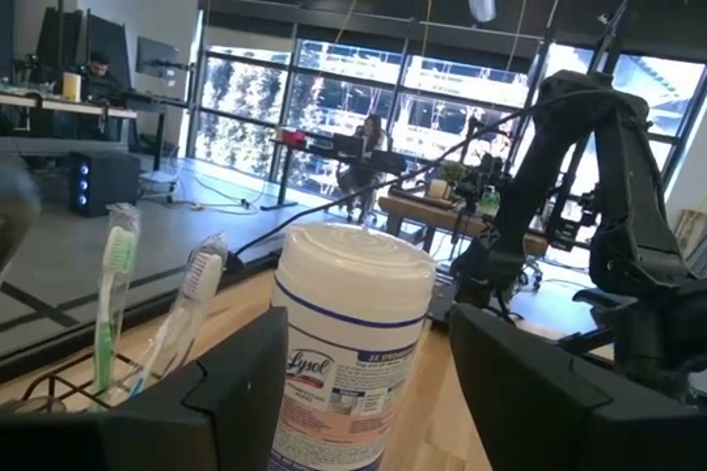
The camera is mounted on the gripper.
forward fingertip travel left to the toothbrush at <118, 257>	17 cm
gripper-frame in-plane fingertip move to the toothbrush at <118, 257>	Left: 16 cm; down: 5 cm
